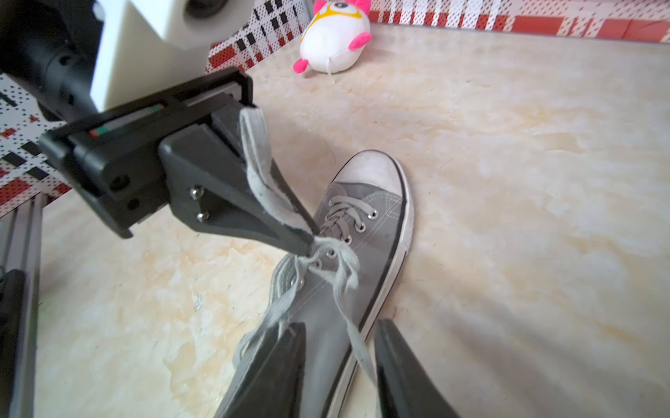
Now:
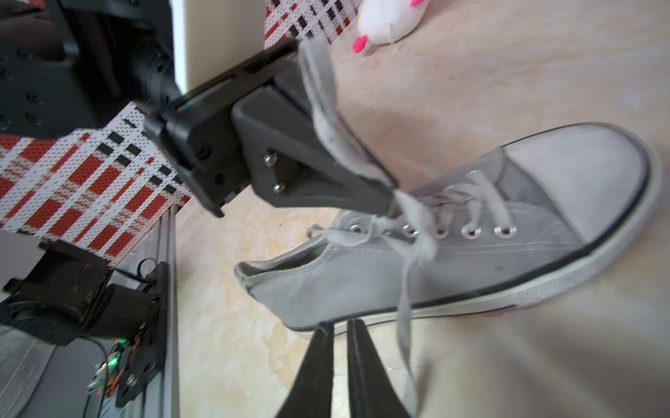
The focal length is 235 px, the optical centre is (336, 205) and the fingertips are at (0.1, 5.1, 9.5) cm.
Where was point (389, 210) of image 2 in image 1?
[309, 252]
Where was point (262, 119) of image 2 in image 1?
[193, 160]
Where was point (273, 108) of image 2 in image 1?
[206, 148]
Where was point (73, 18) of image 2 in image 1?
out of view
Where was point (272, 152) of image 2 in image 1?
[199, 186]
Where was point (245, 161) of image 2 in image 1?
[167, 188]
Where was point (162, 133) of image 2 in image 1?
[67, 157]
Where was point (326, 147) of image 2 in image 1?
[257, 198]
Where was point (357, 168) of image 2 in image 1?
[283, 218]
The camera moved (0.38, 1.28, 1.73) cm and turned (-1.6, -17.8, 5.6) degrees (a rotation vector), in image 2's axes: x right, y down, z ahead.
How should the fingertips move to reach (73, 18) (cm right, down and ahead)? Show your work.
In image 1: out of view, so can't triangulate
Estimated depth ≈ 12.5 cm
Right of the camera ≈ -14.1 cm
Down from the camera ≈ -9.3 cm
Offset = (right, down, depth) - fingertips = (-14.1, -9.3, 12.5) - (0.1, 5.1, 9.5) = (-14.2, -14.4, 3.0) cm
Between the fingers? no
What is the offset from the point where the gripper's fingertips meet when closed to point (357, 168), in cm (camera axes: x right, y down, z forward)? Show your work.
In image 1: (283, 218)
Lens distortion: small, but non-square pixels can throw off triangulation
Estimated depth ≈ 10.2 cm
Right of the camera = (x - centre x) · depth / focal length = (357 - 336) · 10.2 / 235 = 0.9 cm
Down from the camera = (y - centre y) · depth / focal length = (168 - 205) · 10.2 / 235 = -1.6 cm
Offset = (right, down, depth) - fingertips = (0.9, -1.6, 10.2) - (0.1, 5.1, 9.5) = (0.8, -6.7, 0.7) cm
Between the fingers? no
